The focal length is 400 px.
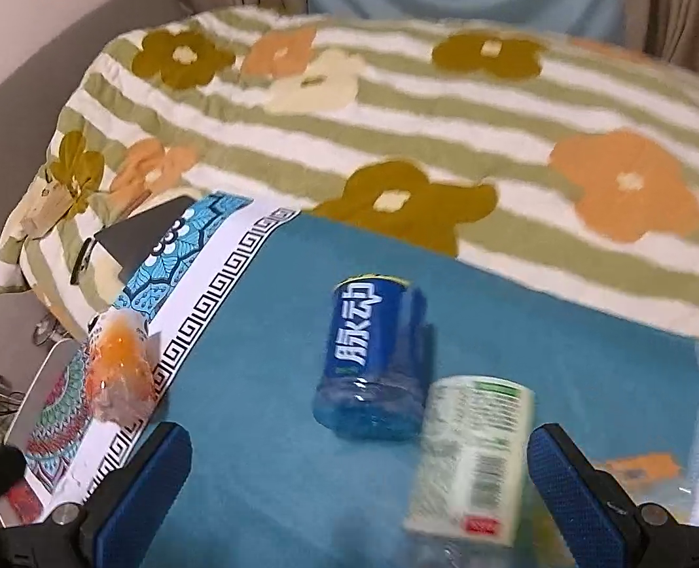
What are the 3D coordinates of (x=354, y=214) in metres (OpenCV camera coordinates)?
(0.007, -0.104, 0.601)

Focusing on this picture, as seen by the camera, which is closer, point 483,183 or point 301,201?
point 483,183

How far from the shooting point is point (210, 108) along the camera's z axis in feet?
3.038

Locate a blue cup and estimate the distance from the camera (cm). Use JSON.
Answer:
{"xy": [372, 368], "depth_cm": 21.1}

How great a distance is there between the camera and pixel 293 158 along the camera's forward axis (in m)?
0.741

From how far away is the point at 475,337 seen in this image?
0.894 feet

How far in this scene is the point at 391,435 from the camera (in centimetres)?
23.7

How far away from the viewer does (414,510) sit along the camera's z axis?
0.173 meters

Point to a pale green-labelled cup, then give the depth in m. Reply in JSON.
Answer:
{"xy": [470, 493], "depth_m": 0.160}

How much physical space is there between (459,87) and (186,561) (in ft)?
2.857

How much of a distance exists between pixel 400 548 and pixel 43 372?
1.167ft

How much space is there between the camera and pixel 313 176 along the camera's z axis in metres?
0.700

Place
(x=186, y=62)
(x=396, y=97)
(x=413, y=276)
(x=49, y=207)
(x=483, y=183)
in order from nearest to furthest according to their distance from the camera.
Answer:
(x=413, y=276) < (x=483, y=183) < (x=396, y=97) < (x=49, y=207) < (x=186, y=62)

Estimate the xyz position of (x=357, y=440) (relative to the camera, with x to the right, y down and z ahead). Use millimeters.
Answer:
(5, 102, 250)

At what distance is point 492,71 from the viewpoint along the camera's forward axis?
29.39 inches

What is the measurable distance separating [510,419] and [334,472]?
0.404 feet

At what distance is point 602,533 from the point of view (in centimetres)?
6.1

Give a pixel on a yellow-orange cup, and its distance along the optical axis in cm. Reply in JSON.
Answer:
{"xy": [637, 473], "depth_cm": 14.9}

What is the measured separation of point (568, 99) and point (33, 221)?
127.7 centimetres

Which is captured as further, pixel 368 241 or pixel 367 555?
pixel 368 241
